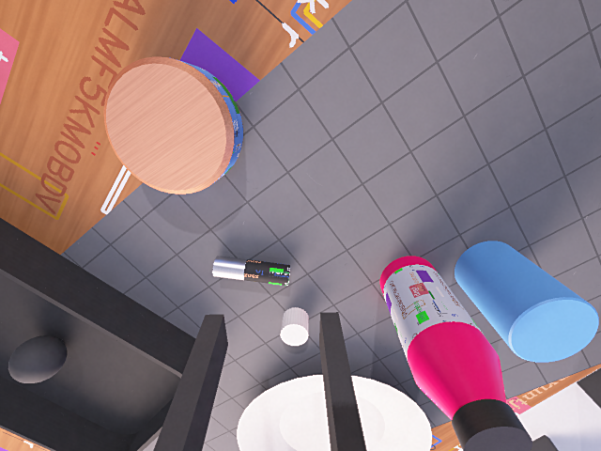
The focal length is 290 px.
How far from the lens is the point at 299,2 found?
0.604 ft

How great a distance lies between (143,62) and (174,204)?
106 millimetres

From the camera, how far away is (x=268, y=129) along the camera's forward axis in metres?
0.215

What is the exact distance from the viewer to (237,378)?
318 mm

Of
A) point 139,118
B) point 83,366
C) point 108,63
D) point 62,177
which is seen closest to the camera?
point 139,118

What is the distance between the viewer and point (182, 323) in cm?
29.1

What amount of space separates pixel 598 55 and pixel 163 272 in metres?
0.366

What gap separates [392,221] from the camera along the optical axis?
0.239 m

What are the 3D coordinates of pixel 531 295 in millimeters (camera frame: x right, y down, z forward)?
(144, 44, 179)

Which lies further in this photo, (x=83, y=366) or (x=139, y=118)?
(x=83, y=366)

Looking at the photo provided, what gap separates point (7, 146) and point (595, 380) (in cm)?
193.2

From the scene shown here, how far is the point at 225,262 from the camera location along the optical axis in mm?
245

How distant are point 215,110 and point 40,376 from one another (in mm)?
301

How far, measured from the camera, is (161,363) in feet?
0.843

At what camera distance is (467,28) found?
18.6 centimetres

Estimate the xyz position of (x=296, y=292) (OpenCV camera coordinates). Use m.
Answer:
(-0.004, 0.063, 0.270)

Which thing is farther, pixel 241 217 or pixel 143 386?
pixel 143 386
